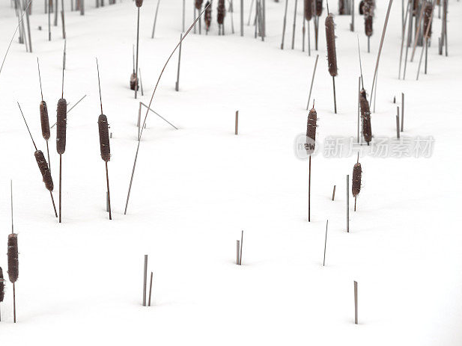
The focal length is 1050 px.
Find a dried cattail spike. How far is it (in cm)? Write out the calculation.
Location: (331, 45)
Edge pixels: (329, 14), (333, 76)
Span in pixels = sqrt((333 - 329)^2 + (76 - 14)^2) = 62 px
True span ≈ 18.0 cm
Distance = focal length * true span / span in pixels = 1050 * 18.0 / 62 = 304.8 cm
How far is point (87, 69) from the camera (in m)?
3.630
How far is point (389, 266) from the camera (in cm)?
243.6
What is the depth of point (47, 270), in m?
2.402
